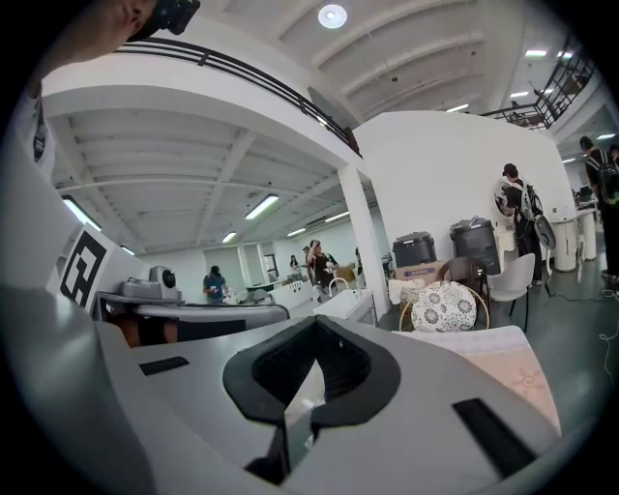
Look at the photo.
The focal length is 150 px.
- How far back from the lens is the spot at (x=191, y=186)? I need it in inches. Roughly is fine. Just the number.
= 67
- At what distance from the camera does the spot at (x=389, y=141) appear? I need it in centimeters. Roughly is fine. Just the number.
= 220
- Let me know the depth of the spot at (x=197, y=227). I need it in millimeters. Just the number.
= 3086
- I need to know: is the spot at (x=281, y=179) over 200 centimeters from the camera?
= yes
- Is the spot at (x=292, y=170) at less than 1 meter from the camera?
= no
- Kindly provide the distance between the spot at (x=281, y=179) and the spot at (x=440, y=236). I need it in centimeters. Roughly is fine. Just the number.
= 278
